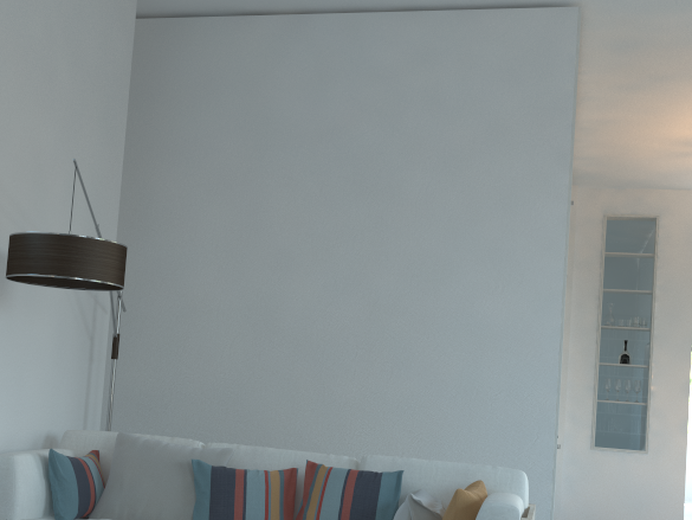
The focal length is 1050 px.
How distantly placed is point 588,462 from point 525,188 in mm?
4860

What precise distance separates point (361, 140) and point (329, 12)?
0.78 metres

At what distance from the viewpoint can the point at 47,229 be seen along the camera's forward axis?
4.82 m

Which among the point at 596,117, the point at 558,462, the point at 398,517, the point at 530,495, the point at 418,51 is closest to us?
the point at 398,517

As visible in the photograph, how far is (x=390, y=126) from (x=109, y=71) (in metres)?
1.52

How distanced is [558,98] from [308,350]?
185 cm

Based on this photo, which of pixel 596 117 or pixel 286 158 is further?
pixel 596 117

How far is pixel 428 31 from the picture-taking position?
5782mm

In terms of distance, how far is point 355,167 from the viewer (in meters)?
5.75

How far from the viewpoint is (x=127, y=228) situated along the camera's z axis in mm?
5957

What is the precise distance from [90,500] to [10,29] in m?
2.05

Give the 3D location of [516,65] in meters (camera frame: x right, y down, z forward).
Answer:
(0.89, -1.01, 5.66)

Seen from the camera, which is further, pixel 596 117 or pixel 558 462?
pixel 558 462

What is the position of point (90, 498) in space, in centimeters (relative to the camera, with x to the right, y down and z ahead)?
(-110, 103, 442)

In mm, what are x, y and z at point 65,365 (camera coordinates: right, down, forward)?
(-1373, 514, 5033)

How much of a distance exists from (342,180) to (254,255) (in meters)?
0.63

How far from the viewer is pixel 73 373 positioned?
513 centimetres

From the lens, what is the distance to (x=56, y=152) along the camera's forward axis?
4878mm

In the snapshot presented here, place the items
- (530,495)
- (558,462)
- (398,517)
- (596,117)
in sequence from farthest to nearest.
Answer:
1. (558,462)
2. (596,117)
3. (530,495)
4. (398,517)

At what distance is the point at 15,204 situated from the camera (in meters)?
4.52

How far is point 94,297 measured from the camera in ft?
17.5

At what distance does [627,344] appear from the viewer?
32.1 ft

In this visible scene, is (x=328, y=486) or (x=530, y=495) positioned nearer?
(x=328, y=486)
